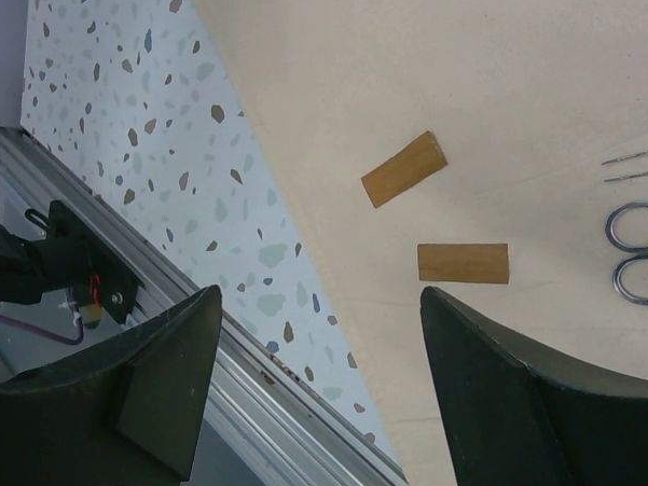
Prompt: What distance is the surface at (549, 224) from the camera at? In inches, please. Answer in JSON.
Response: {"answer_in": 9.3}

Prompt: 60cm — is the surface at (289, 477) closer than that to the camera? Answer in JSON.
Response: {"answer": true}

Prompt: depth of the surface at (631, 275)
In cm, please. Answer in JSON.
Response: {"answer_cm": 21.8}

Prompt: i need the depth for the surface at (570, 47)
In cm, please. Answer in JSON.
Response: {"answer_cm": 21.9}

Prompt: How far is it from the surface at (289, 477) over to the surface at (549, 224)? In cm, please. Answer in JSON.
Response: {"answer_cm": 31.6}

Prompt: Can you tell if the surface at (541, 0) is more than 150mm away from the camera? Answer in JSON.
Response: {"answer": true}

